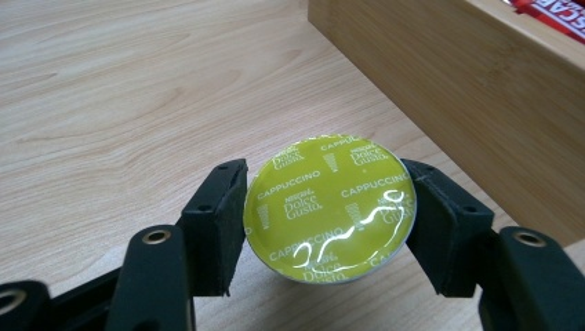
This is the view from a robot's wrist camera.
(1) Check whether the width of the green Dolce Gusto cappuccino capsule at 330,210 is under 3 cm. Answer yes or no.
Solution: No.
